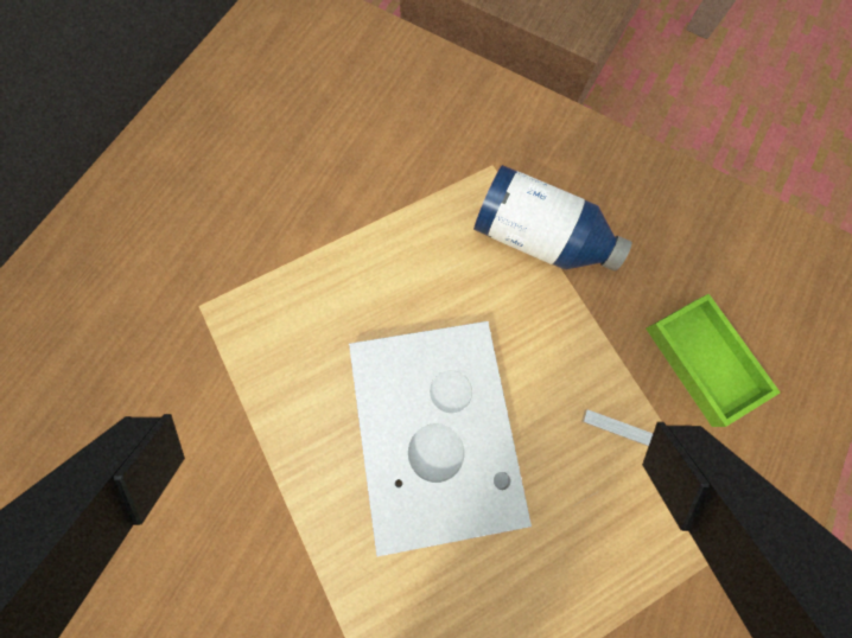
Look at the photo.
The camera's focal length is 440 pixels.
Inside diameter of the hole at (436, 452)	4.8 cm
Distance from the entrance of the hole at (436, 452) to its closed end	1.5 cm
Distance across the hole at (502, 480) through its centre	1.4 cm
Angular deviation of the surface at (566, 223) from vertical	71°
